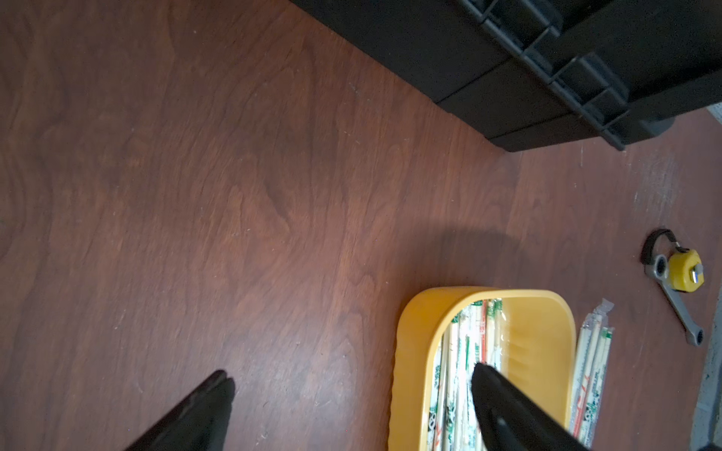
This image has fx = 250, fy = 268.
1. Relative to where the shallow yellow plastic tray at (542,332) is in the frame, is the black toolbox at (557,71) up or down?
up
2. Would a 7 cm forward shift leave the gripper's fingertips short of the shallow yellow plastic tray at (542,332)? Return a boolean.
true
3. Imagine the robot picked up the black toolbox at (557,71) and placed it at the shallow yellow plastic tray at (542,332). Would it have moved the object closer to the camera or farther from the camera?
farther
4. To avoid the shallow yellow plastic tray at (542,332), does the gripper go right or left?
left
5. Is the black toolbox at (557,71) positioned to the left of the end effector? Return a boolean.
false
